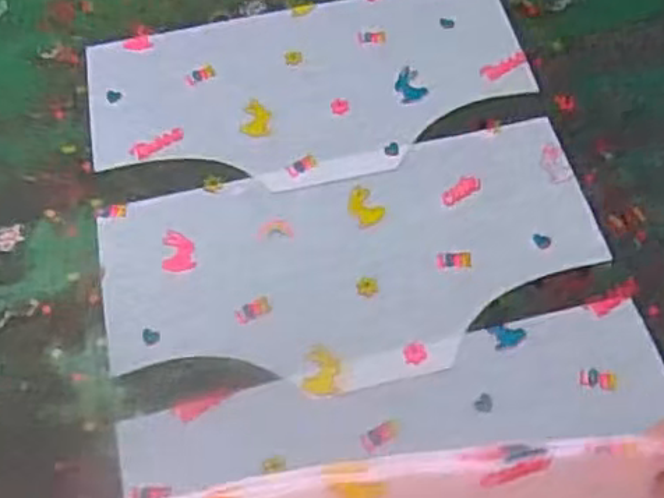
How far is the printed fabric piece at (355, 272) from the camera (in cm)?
53.1
